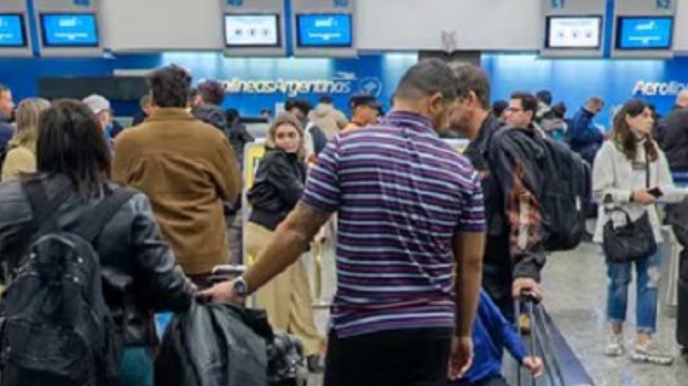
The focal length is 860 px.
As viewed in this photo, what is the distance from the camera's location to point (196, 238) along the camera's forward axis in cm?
403

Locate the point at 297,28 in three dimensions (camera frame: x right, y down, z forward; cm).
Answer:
(-63, -229, 1248)

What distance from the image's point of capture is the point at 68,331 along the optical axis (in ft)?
7.93

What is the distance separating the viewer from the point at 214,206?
4.10m

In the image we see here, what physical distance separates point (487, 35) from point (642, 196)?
7.66 meters

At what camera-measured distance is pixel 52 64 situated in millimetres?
14221

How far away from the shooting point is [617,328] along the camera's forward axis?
19.0ft

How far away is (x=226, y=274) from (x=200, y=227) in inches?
27.0

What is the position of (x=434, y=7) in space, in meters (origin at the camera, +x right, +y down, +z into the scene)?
(1.32, -2.66, 12.63)

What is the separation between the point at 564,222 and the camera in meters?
3.76

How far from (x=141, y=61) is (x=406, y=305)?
11789mm

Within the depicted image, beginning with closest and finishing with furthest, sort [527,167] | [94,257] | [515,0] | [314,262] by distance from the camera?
[94,257]
[527,167]
[314,262]
[515,0]

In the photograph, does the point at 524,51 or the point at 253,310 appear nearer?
the point at 253,310

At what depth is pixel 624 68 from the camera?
1375cm

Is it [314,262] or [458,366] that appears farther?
[314,262]

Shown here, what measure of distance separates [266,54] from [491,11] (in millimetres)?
3279

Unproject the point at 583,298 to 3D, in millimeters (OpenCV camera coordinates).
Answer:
(2139, 941, 7515)

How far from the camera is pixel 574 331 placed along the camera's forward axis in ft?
21.1

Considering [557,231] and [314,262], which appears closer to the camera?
[557,231]

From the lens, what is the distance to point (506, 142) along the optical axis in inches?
139

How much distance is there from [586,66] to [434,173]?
12.0m

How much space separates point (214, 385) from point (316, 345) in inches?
118

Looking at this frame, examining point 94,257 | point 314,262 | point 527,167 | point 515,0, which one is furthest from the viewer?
point 515,0
